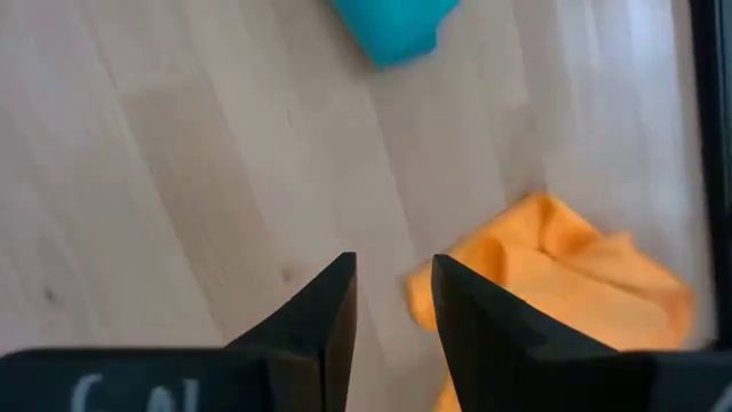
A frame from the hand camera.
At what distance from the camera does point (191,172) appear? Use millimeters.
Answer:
Point (191,172) sits about 210 mm away.
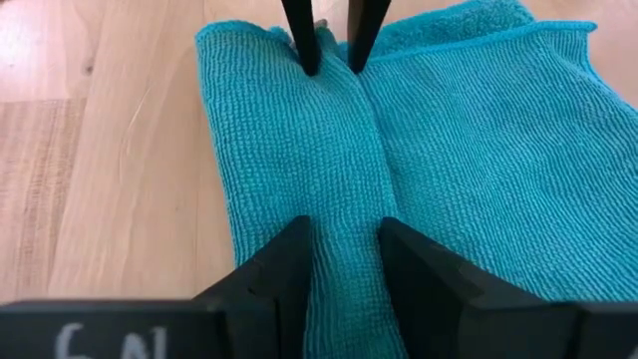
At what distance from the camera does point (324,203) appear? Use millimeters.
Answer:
Point (324,203) sits about 109 mm away.
